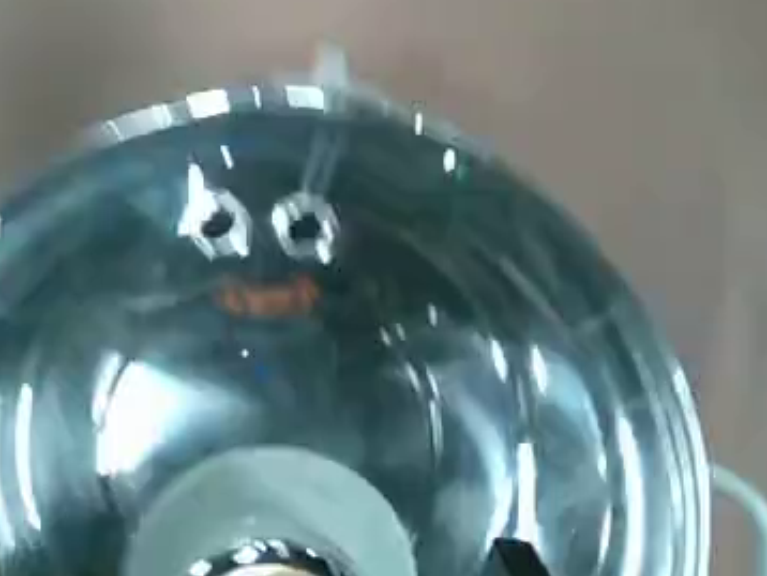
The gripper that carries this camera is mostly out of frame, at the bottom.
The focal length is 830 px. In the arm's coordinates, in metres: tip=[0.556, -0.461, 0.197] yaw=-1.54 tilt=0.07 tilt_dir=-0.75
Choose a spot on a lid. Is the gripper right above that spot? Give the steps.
Lid: pixel (249, 369)
Spot straight below the gripper: (248, 553)
Error right in the picture ≈ -0.001 m
Error up in the picture ≈ 0.020 m
Picture right, in the arm's axes = (cos(yaw), sin(yaw)) = (cos(-1.54), sin(-1.54)) = (0.031, -1.000)
Picture up, in the arm's axes = (-sin(yaw), cos(yaw)) = (1.000, 0.031)
Move = error right × picture right + error up × picture up = -0.001 × (0.031, -1.000) + 0.020 × (1.000, 0.031) = (0.020, 0.002) m
New position = tip + move = (0.556, -0.461) + (0.020, 0.002) = (0.576, -0.459) m
Distance to move = √(0.020² + 0.002²) = 0.02010 m
Lined up (within 0.02 m)? 0.02010 ≥ 0.02, so no
